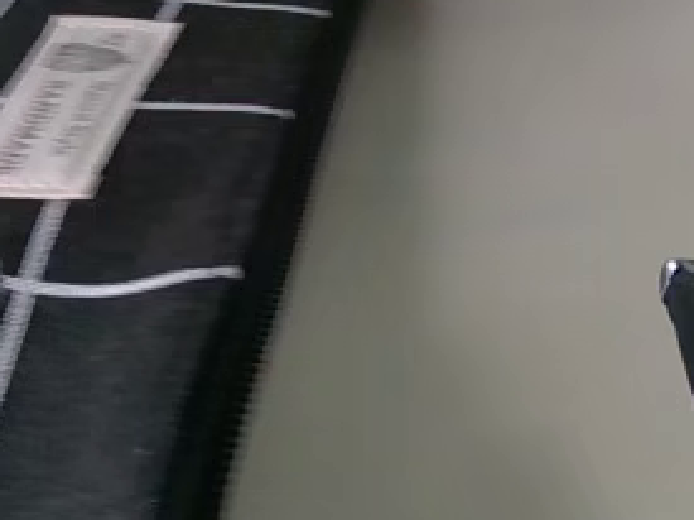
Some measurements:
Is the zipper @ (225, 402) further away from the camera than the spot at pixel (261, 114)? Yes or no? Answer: No.
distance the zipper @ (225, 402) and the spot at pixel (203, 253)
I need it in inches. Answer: 1.0 in.
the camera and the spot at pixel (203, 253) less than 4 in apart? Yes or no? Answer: No.
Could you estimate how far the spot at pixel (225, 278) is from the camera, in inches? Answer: 5.8 in.
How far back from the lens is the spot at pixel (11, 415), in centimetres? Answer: 13.1 cm.
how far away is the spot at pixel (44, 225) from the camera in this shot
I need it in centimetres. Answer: 15.7 cm.
